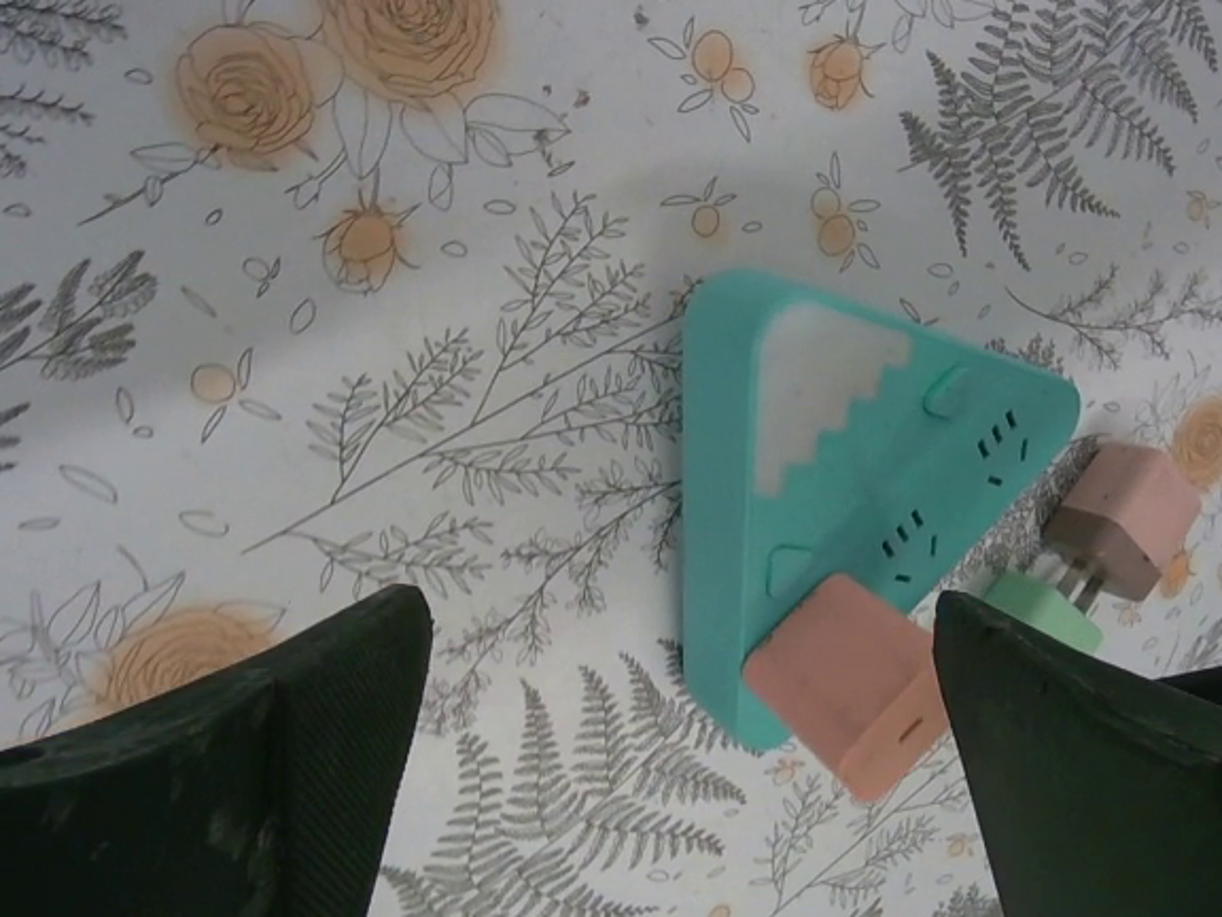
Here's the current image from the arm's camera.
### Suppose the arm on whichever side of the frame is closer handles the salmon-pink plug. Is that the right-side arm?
yes

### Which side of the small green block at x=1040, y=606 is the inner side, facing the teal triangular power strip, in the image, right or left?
left

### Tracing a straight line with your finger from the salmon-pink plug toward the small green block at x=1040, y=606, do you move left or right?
right

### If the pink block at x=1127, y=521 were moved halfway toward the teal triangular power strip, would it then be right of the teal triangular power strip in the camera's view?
yes

